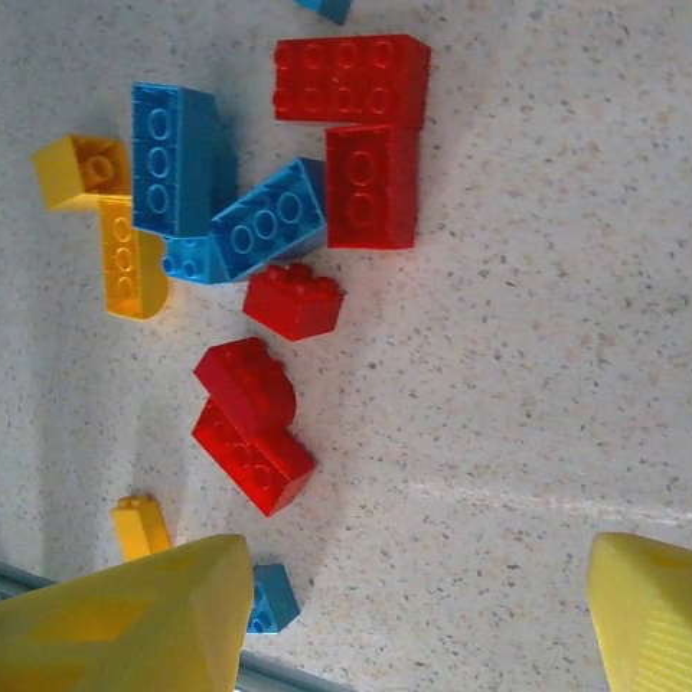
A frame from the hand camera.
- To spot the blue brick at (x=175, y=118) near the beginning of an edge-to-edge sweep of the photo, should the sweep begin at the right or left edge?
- left
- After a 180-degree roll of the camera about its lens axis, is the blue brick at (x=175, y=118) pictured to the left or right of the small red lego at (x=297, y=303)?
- right
